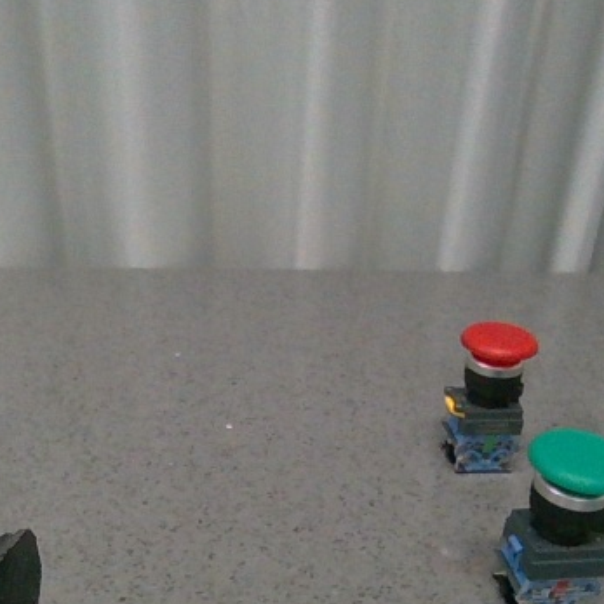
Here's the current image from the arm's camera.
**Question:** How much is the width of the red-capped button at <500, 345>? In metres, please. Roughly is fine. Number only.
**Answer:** 0.04

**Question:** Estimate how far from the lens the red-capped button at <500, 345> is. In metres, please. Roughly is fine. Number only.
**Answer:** 0.35

